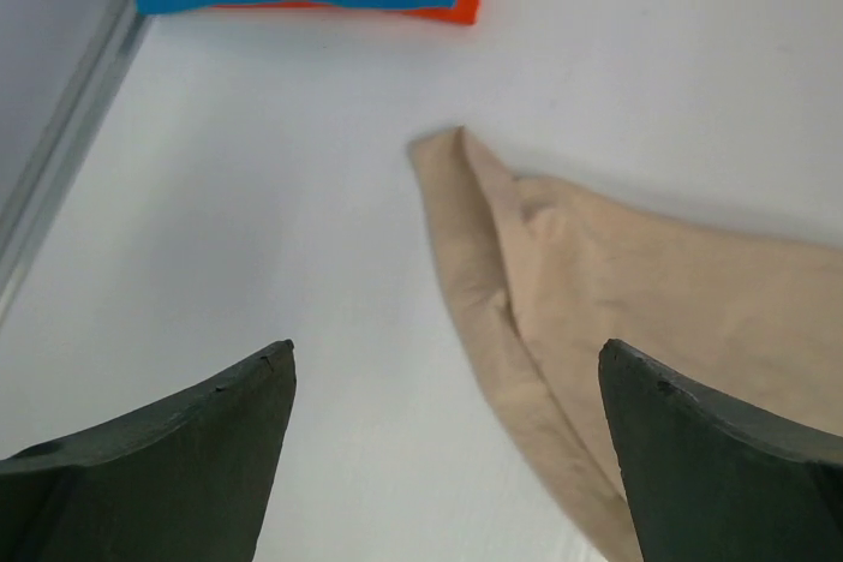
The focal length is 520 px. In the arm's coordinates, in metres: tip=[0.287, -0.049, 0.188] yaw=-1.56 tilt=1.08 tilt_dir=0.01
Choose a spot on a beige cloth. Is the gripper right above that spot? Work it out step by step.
Beige cloth: at (806, 327)
Going straight down, the gripper lands at: (447, 379)
Gap right in the image: about 0.237 m
Gap up in the image: about 0.032 m
Image right, in the arm's axes = (cos(yaw), sin(yaw)) = (cos(-1.56), sin(-1.56)) = (0.011, -1.000)
Image up, in the arm's axes = (-sin(yaw), cos(yaw)) = (1.000, 0.011)
Move = gap right * image right + gap up * image up = 0.237 * (0.011, -1.000) + 0.032 * (1.000, 0.011) = (0.035, -0.237) m
New position = tip + move = (0.287, -0.049) + (0.035, -0.237) = (0.322, -0.286) m
Length of the move = sqrt(0.035^2 + (-0.237)^2) = 0.240 m
Lined up (within 0.02 m)? 0.240 >= 0.02, so no
